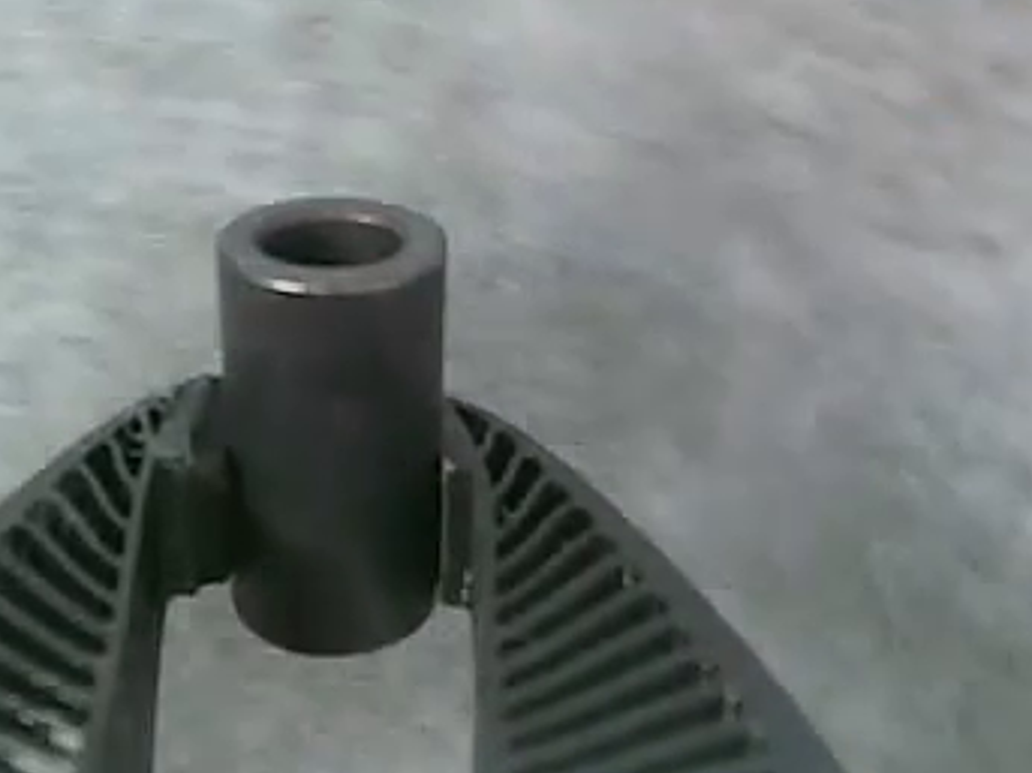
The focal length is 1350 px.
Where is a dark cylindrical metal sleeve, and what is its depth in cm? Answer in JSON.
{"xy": [332, 407], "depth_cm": 11.9}
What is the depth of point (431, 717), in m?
0.218
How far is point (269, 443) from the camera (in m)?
0.122
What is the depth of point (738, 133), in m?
0.261
